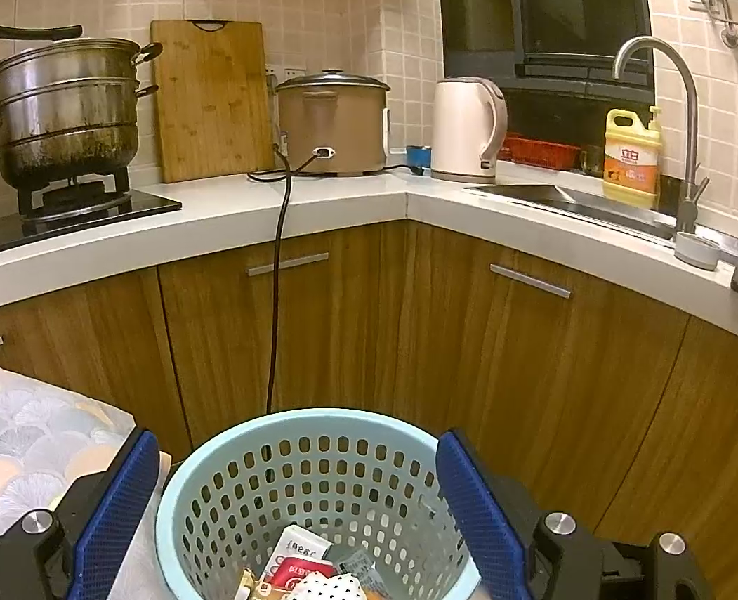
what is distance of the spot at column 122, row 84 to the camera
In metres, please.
Roughly 0.585 metres.
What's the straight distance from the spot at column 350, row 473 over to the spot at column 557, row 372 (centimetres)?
Roughly 36.3 centimetres.
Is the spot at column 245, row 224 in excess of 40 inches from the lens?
No.
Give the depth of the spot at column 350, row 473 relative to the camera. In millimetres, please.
Roughly 442 millimetres.
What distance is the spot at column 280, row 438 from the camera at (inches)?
Roughly 16.4 inches.
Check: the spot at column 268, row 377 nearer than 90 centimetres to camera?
Yes.
